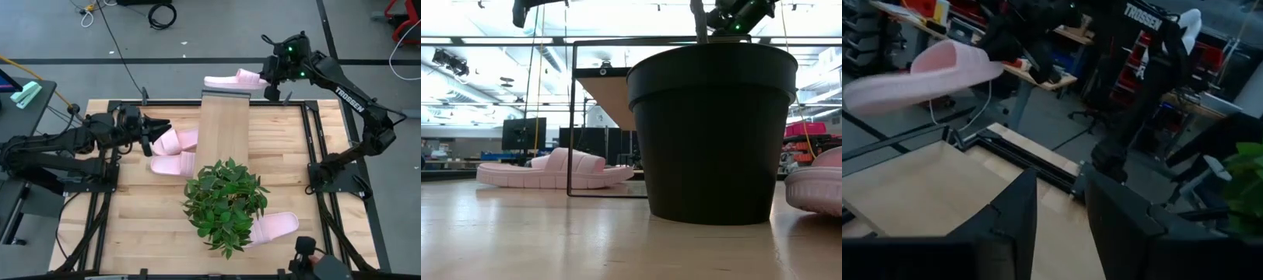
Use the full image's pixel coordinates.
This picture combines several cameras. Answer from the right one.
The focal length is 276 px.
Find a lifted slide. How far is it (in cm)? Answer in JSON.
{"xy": [924, 74], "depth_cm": 33.3}
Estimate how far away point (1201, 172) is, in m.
2.009
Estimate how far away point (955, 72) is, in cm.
36.9
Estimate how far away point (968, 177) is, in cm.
43.2
